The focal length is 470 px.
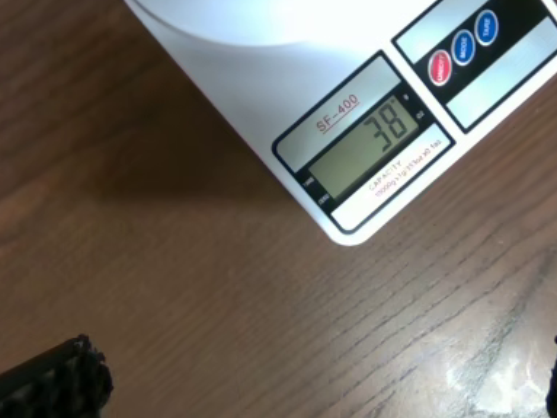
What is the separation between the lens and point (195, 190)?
0.24 m

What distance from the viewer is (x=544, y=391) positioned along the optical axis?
0.22m

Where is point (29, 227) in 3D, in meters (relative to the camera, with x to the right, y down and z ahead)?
(-0.121, 0.009, 0.246)

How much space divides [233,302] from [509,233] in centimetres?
14.2

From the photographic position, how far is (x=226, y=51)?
0.21 metres

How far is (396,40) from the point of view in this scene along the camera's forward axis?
20.9cm

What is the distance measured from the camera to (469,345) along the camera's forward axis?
0.23 meters

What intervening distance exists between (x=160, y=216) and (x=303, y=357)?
99 mm

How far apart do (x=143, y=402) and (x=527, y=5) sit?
26.5 cm

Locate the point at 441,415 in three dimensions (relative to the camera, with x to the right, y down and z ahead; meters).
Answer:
(0.082, 0.104, 0.229)

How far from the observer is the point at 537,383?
0.23 m

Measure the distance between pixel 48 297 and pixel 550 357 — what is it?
9.93 inches

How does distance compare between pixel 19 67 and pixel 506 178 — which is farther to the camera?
pixel 19 67

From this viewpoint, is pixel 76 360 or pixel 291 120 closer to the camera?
pixel 76 360

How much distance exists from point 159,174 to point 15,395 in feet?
0.56

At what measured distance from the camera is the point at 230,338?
0.24m

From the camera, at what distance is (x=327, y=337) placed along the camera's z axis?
0.23 meters

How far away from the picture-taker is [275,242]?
9.29 inches

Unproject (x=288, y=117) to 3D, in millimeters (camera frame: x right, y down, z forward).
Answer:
(5, -41, 213)

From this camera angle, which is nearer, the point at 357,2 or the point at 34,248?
the point at 357,2

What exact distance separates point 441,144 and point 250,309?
4.79 inches

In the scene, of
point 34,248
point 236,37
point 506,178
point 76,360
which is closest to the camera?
point 76,360

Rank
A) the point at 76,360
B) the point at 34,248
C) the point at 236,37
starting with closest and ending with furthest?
the point at 76,360 → the point at 236,37 → the point at 34,248
